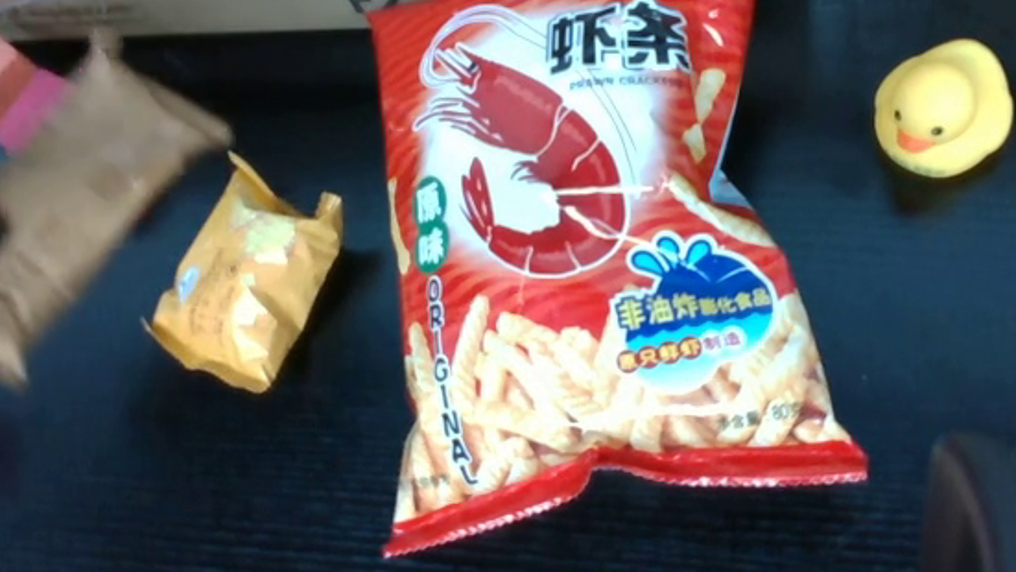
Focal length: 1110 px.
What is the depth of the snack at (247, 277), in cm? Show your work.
Real size ≈ 7.2 cm
Edge pixels: (203, 369), (285, 203)
Size in the image = √((285 - 203)² + (369 - 203)²) = 185 px
Depth = focal length · real size / size in the image = 1110 · 7.2 / 185 = 43.2 cm
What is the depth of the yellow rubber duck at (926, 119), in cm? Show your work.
Real size ≈ 4.9 cm
Edge pixels: (880, 141), (1006, 83)
Size in the image = √((1006 - 880)² + (141 - 83)²) = 139 px
Depth = focal length · real size / size in the image = 1110 · 4.9 / 139 = 39.1 cm
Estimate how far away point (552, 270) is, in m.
0.362
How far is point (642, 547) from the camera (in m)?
0.382
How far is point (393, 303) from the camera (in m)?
0.444
